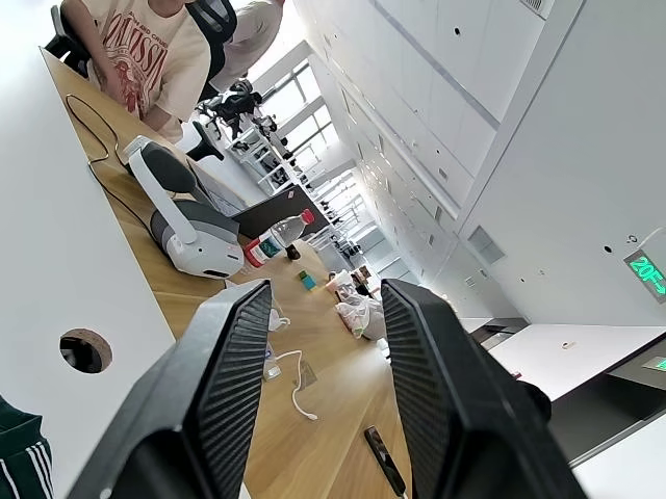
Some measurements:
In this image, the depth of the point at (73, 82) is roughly 61.6 centimeters.
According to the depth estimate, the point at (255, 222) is 90.9 centimeters from the camera.
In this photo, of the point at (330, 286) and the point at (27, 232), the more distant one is the point at (330, 286).
